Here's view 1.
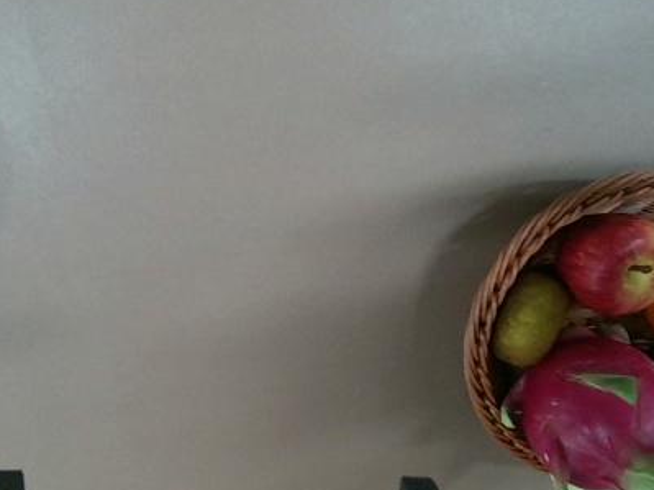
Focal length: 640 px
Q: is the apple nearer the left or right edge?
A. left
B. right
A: B. right
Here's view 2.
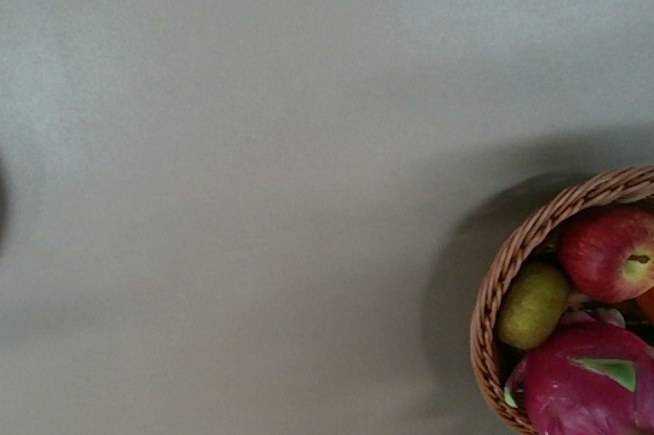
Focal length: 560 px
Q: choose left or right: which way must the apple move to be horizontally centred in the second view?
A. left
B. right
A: A. left
